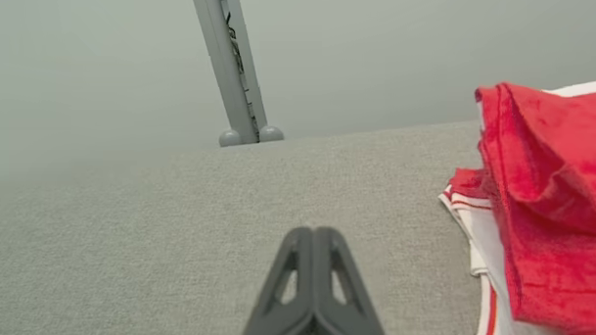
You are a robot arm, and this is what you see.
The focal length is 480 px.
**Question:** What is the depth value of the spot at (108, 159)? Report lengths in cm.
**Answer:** It's 87.8 cm away.

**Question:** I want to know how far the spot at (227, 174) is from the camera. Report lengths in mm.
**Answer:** The depth is 434 mm.

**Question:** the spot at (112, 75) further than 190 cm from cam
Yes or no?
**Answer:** no

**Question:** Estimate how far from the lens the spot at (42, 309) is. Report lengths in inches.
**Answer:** The spot at (42, 309) sits about 12.2 in away.

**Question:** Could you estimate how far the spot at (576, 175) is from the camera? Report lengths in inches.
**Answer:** Estimated at 7.3 in.

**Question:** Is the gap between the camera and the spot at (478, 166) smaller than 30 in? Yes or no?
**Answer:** yes

